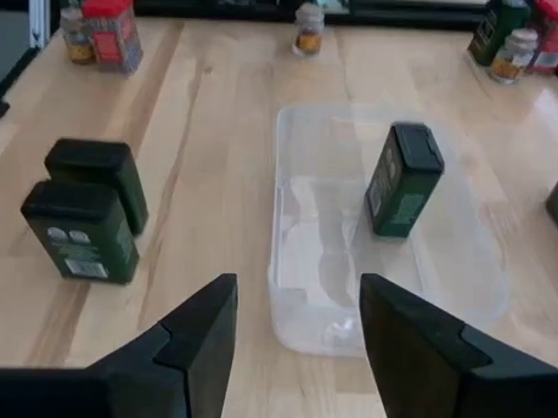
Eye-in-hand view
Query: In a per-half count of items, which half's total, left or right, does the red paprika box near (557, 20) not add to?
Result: Left
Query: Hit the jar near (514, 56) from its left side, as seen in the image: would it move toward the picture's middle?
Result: No
